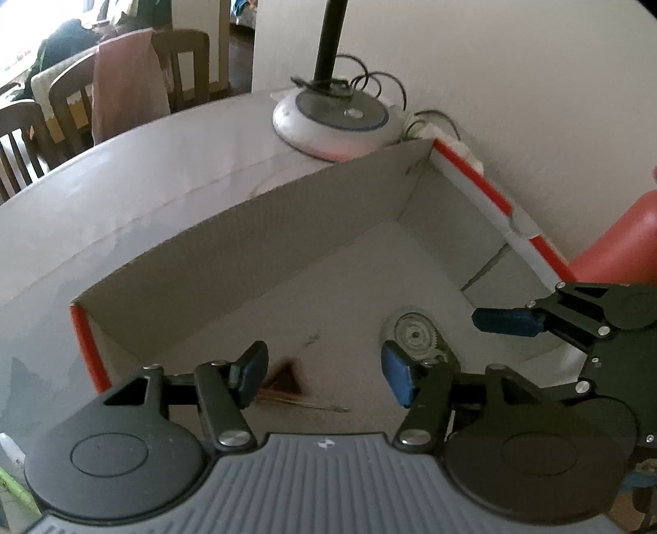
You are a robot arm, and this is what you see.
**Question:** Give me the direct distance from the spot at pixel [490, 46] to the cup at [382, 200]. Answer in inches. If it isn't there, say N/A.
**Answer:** N/A

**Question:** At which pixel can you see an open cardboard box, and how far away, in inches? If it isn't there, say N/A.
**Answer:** [255, 246], 7.2 inches

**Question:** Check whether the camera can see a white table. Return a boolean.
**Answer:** True

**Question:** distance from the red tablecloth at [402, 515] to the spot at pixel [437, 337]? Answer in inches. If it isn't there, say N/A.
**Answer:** N/A

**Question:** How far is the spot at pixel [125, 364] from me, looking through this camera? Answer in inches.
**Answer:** 5.6 inches.

